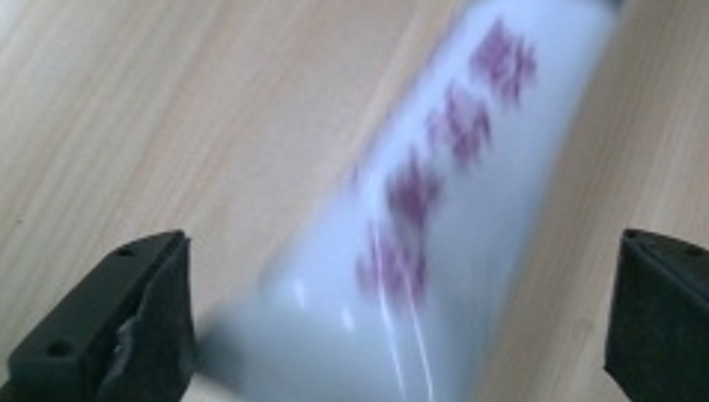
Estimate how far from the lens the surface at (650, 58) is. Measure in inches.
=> Approx. 7.9 inches
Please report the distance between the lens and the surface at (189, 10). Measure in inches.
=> Approx. 8.5 inches
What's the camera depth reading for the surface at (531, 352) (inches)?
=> Approx. 6.9 inches
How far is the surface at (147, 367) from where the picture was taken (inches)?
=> Approx. 3.1 inches
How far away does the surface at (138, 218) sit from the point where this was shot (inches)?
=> Approx. 7.7 inches
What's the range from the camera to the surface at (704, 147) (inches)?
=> Approx. 7.5 inches
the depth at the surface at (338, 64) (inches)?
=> Approx. 8.1 inches
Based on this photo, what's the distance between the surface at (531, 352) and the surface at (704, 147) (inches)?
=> Approx. 3.1 inches
